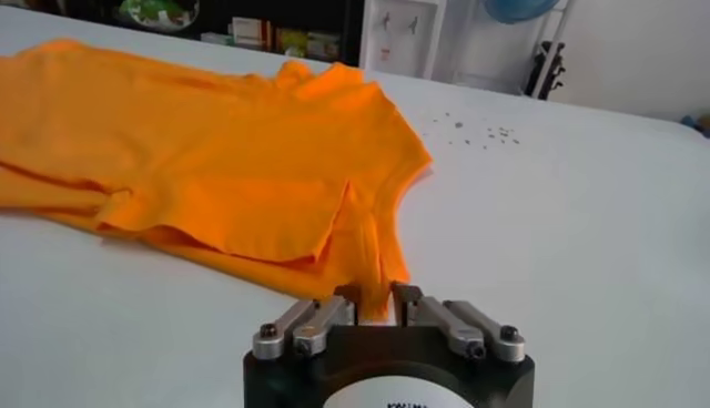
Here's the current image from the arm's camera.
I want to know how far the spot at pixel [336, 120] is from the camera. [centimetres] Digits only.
42.3
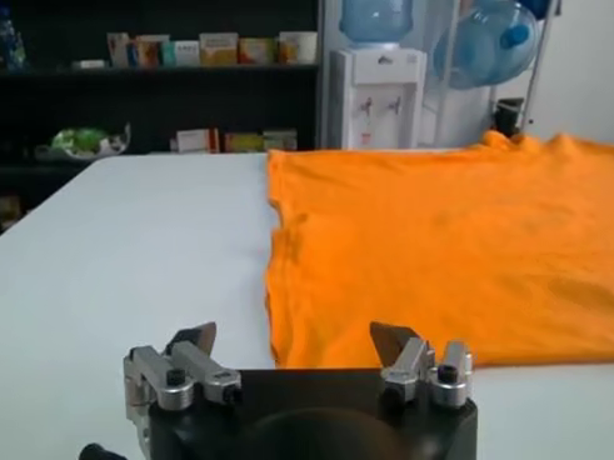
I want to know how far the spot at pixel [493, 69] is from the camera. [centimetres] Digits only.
149.3
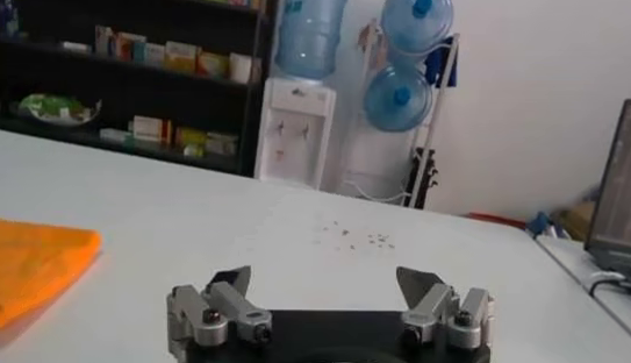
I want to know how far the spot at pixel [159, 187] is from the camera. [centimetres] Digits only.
60.5
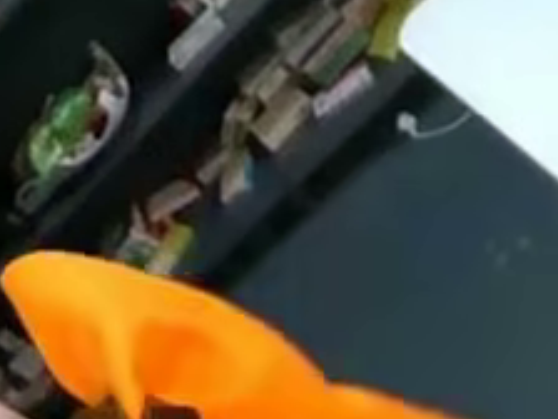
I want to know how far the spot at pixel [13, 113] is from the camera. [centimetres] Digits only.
186.4
